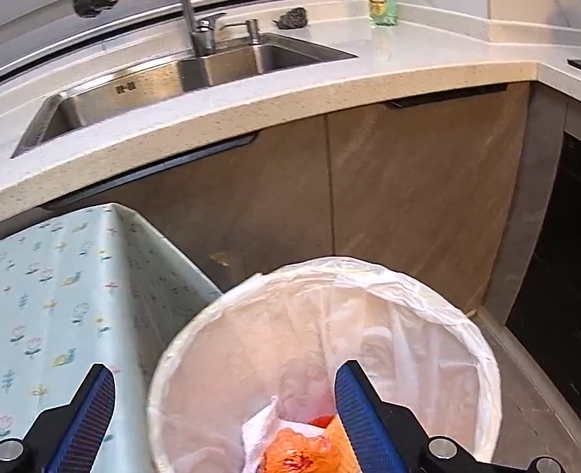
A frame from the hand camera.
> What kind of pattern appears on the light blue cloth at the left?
Small scattered floral motifs
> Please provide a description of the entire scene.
The photograph shows a kitchen in which a bin with a pale plastic liner stands in the foreground, holding some crumpled orange and white waste. Behind it, a light speckled counter with a metal sink and a tap runs above dark brown cabinets. A surface draped with a patterned light blue cloth is on the left, and two dark gripper fingers extend into view from the bottom.
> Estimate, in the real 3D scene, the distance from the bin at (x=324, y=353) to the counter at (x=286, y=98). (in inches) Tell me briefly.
The distance is about 12.3 in.
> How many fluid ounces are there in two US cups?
Two US cups contain 16 US fluid ounces.
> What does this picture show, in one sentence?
It shows a gripper positioned over a lined waste bin in a kitchen, with a sink and a counter in the background.
